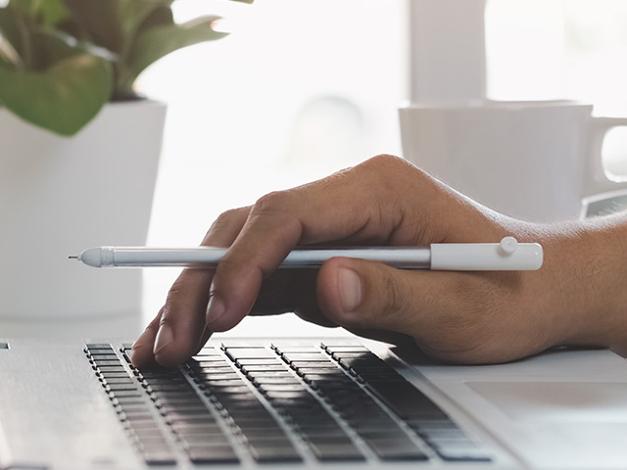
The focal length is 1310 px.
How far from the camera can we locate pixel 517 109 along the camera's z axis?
79cm

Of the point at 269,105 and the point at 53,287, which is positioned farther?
the point at 269,105

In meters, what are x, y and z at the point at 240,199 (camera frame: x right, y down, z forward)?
(-0.08, -0.04, 1.44)

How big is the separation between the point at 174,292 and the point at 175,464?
0.21 m

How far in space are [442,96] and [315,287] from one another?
0.79m

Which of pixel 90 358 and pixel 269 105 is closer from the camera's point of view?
pixel 90 358

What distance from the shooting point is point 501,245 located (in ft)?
1.85

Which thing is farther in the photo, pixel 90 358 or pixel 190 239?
pixel 190 239

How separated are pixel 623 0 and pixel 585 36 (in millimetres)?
66

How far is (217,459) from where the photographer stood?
0.34 m

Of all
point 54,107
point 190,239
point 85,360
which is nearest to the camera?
point 85,360

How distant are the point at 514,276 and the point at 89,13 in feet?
1.21

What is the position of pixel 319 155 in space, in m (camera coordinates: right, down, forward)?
(0.01, -0.09, 1.46)

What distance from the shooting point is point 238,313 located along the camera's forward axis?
0.53m

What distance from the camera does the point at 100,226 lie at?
2.59ft

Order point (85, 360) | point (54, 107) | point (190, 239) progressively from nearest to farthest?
1. point (85, 360)
2. point (54, 107)
3. point (190, 239)

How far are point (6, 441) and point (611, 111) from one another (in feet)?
4.10

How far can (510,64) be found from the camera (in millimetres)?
1380

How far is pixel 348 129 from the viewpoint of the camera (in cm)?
144

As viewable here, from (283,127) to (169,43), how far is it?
2.01 ft

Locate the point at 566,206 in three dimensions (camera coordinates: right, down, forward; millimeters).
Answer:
(157, -18, 825)

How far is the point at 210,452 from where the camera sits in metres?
0.35

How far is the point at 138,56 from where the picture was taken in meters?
0.82
